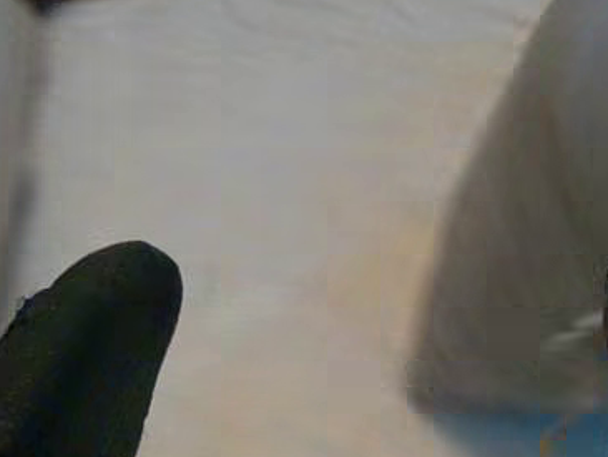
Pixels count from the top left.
How far away does the spot at pixel (x=376, y=52) sit from the point where this was shot? I need it in cm. Roughly is fine. Spell it out. Seventy centimetres
quick q: the spot at pixel (x=351, y=434) farther from cam than the spot at pixel (x=371, y=60)? No
Depth of the spot at pixel (x=291, y=419) from the viewer? I need it in cm. Roughly is fine. Spell it out. Thirty-five centimetres
camera to the spot at pixel (x=22, y=414) distance pls
I need it in cm. Roughly is fine. Spell it out. Six centimetres
